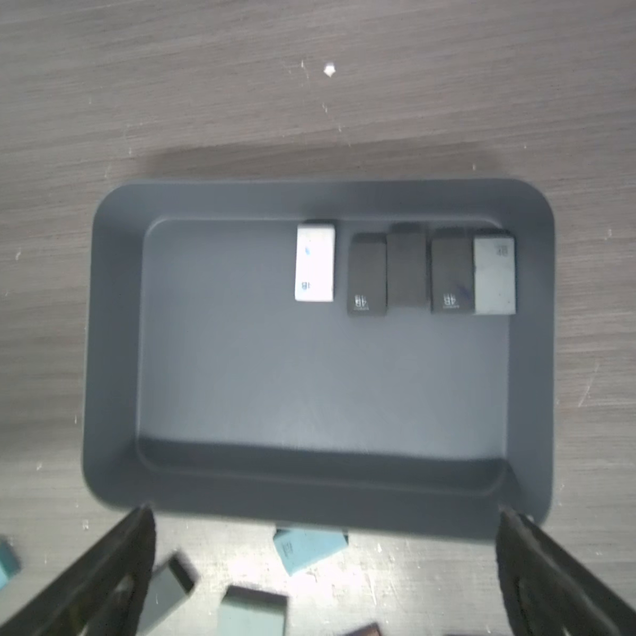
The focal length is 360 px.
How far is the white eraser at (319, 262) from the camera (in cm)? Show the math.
True span ≈ 2.6 cm
Opposite edges: (295, 262), (334, 263)
Span in pixels = √((334 − 295)² + (263 − 262)²) = 39 px
Distance from the camera = focal length × true span ÷ span in pixels = 360 × 2.6 ÷ 39 = 24.0 cm
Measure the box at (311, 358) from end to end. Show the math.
True span ≈ 27.5 cm
Opposite edges: (86, 356), (553, 361)
Span in pixels = √((553 − 86)² + (361 − 356)²) = 467 px
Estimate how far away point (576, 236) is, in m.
0.228
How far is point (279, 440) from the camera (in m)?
0.244
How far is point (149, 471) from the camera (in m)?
0.244
